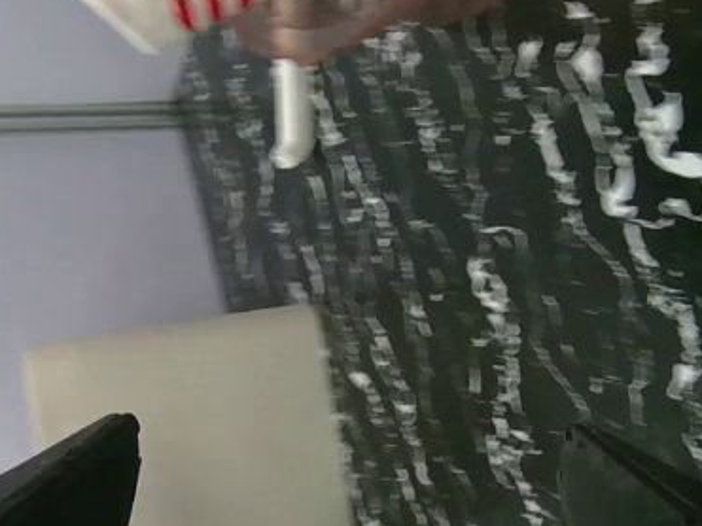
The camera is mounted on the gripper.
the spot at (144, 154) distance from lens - 43.1 inches
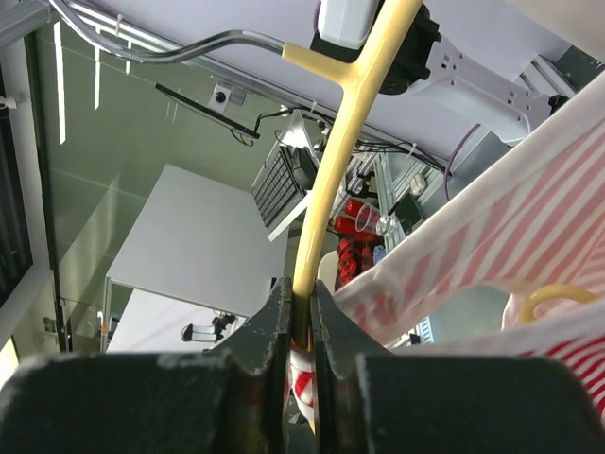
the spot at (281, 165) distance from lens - 39.0 inches
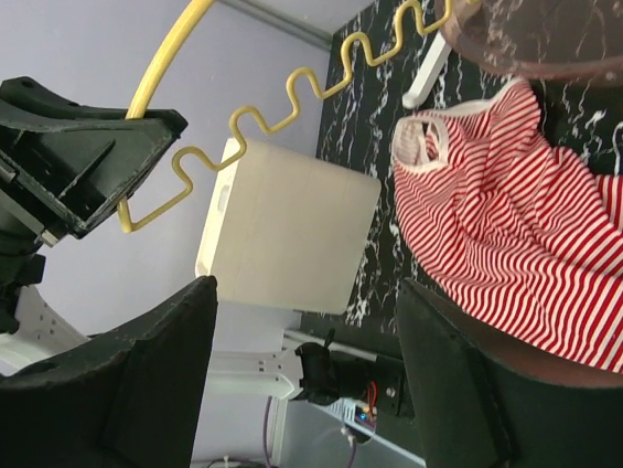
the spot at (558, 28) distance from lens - 21.7 inches
